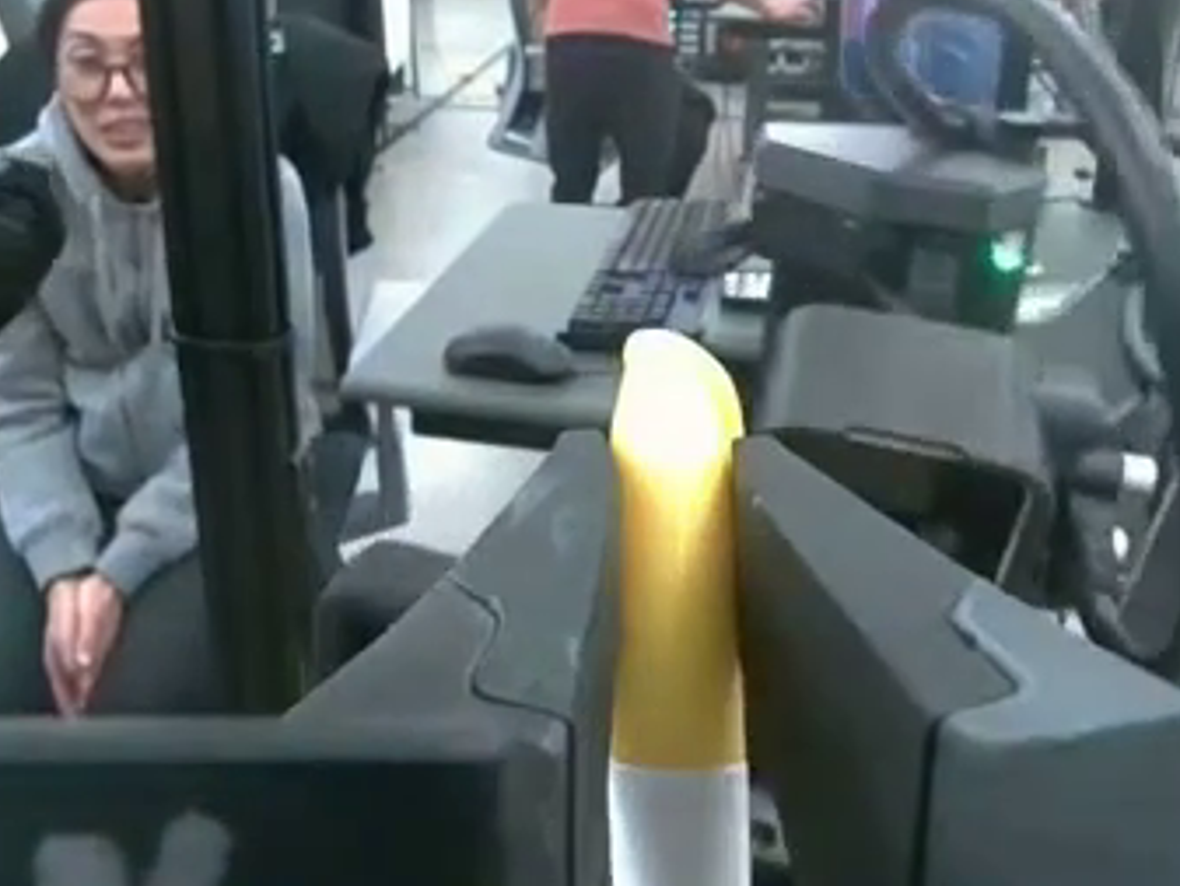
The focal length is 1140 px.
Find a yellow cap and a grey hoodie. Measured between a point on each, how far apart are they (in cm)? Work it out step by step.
Yellow cap: at (677, 418), depth ≈ 10.3 cm
Grey hoodie: at (78, 393), depth ≈ 128.6 cm
Difference in the image plane ≈ 57.0 cm
Depth difference = 128.6 − 10.3 = 118.3 cm
Total distance = √(difference in the image plane² + depth difference²) = √(57.0² + 118.3²) = 131.3 cm
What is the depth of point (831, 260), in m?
0.266
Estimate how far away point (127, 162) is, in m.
1.164
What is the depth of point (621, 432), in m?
0.105
